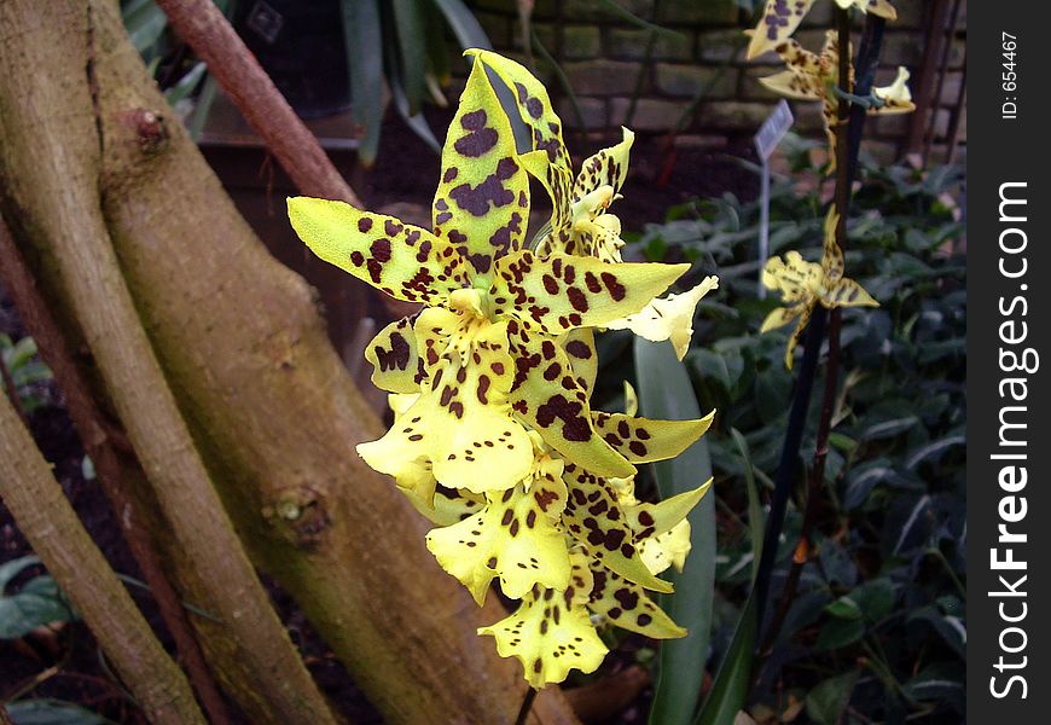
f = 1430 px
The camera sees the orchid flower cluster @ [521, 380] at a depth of 31.8 centimeters.
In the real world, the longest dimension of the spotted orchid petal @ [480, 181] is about 4.7 centimeters.
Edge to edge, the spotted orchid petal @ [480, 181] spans 2.0 centimeters.
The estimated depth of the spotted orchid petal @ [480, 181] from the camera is 31.3 centimeters.
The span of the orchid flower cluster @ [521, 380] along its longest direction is 13.9 centimeters.
